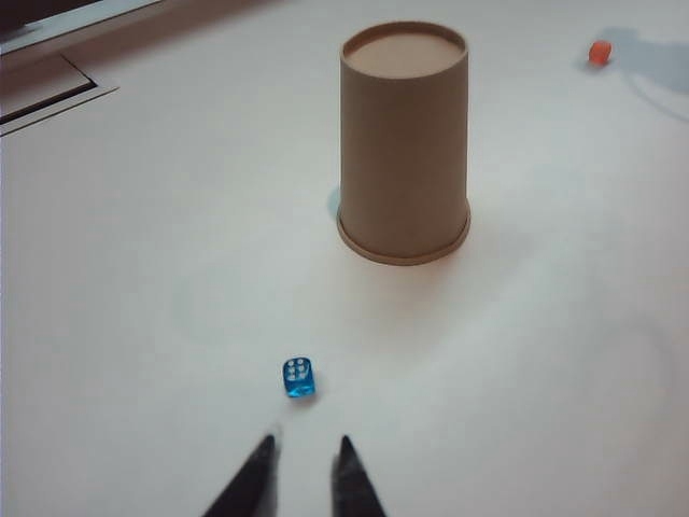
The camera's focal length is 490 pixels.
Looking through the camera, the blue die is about 0.195 metres away.
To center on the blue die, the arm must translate left.
